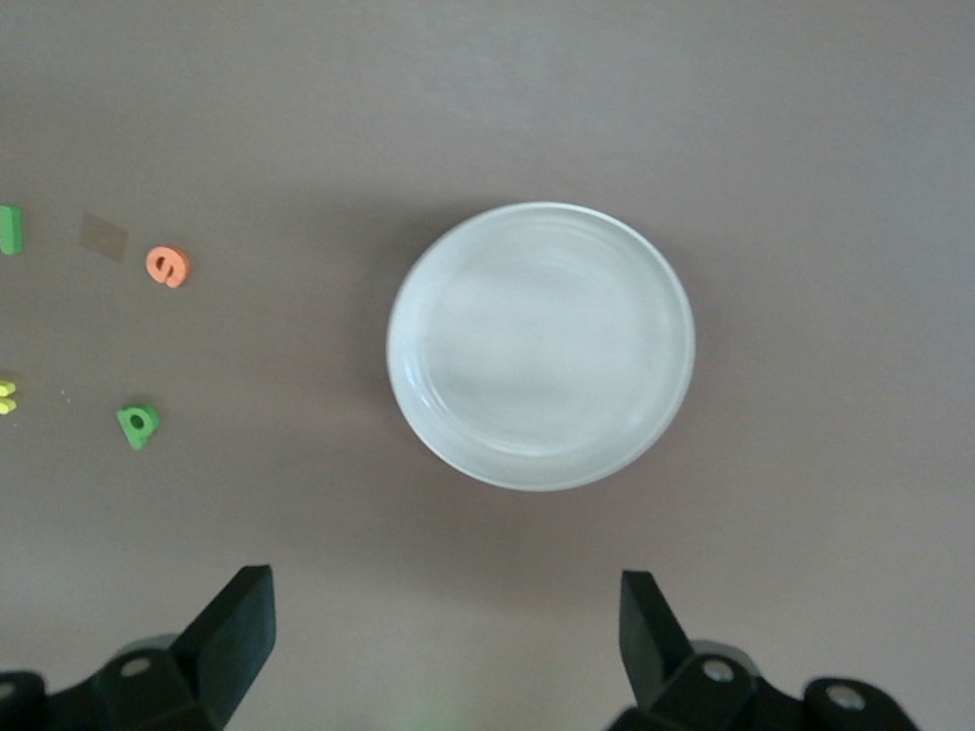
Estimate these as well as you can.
Q1. In the image from the wrist camera, what shift lines the gripper up on the plate near x=540, y=341?
Options: 4.6 centimeters left, 4.9 centimeters down | 4.6 centimeters left, 4.9 centimeters up | 4.6 centimeters right, 4.9 centimeters down | 4.6 centimeters right, 4.9 centimeters up
A1. 4.6 centimeters right, 4.9 centimeters up

Q2. Distance the end effector must still advance to draw level with the plate near x=540, y=341?
Options: 46.5 centimeters | 24.5 centimeters
A2. 24.5 centimeters

